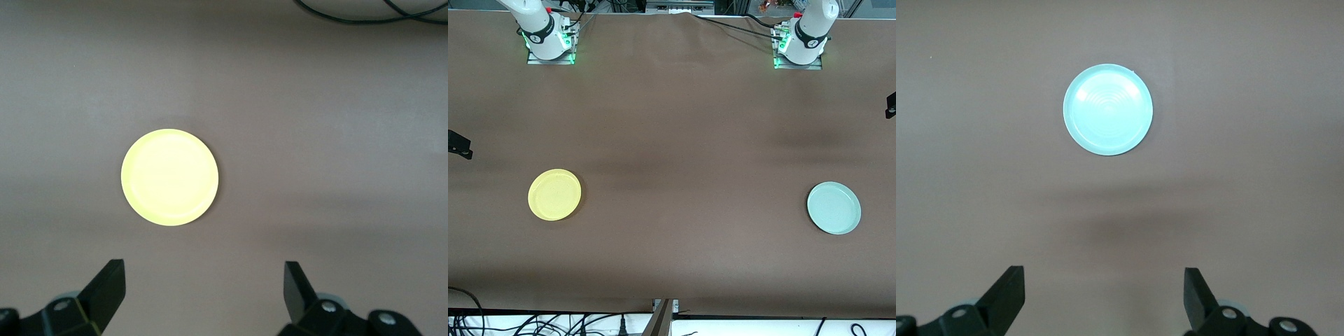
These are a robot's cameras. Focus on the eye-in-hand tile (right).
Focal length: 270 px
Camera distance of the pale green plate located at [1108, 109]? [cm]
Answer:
Approximately 56.6 cm.
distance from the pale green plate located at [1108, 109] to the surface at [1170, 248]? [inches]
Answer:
Just about 13.4 in.
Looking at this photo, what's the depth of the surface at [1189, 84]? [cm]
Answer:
Roughly 55.2 cm from the viewpoint.
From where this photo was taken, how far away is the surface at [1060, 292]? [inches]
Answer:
Around 25.5 in.
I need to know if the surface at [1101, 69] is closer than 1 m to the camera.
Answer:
Yes.
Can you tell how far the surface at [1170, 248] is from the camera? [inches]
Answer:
That's 24.3 in.
